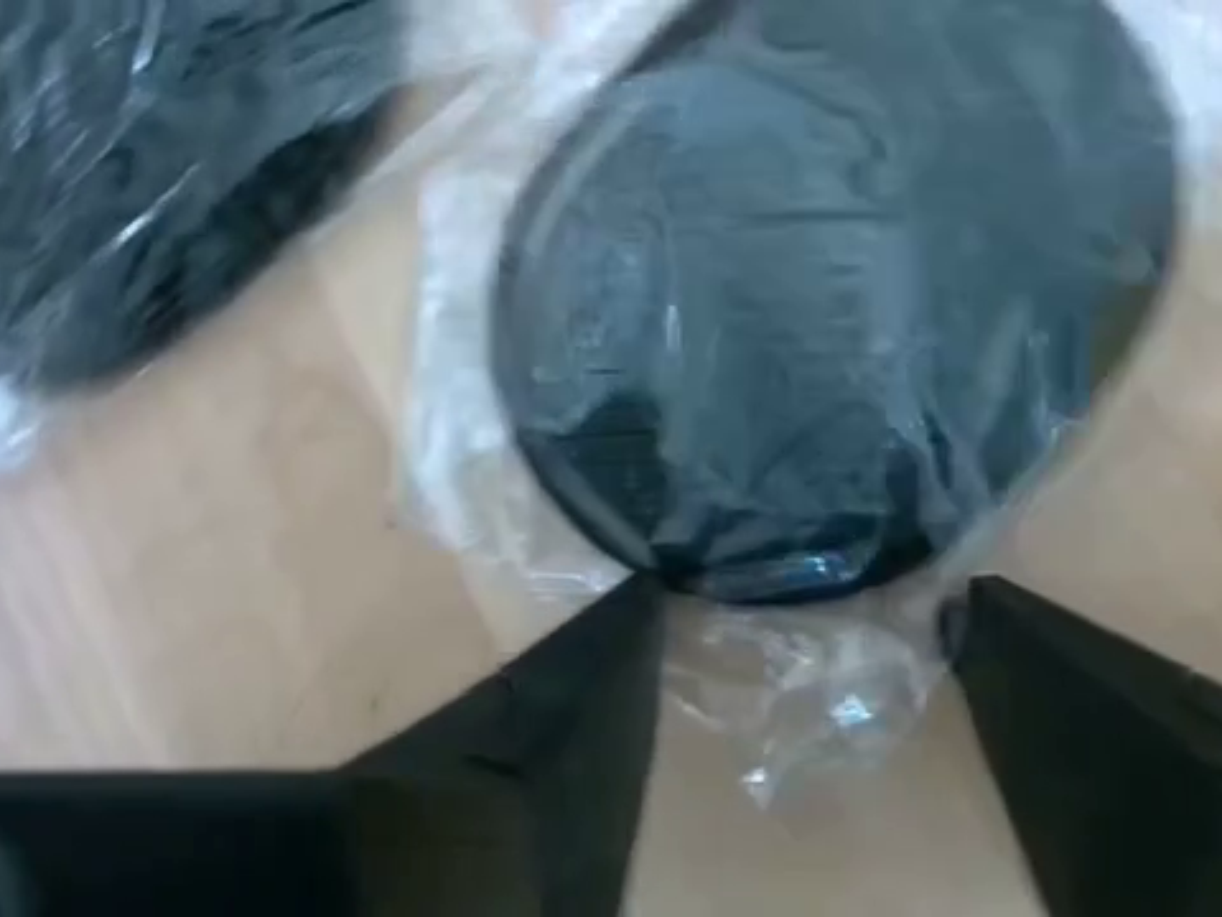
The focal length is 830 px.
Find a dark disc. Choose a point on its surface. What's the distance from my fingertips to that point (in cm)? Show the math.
Where the fingertips would meet: at (807, 605), depth ≈ 10.9 cm
Dark disc: at (838, 245), depth ≈ 9.5 cm
Forward = object depth - fingertip depth = 9.5 - 10.9 = -1.4 cm
Right of the fingertips ≈ 0.2 cm
Down from the fingertips ≈ -4.4 cm
Total distance = √(forward² + right² + down²) = √((-1.4)² + 0.2² + (-4.4)²) = 4.6 cm
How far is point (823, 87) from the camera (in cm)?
9.8
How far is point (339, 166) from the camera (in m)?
0.10
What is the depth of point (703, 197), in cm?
9.6
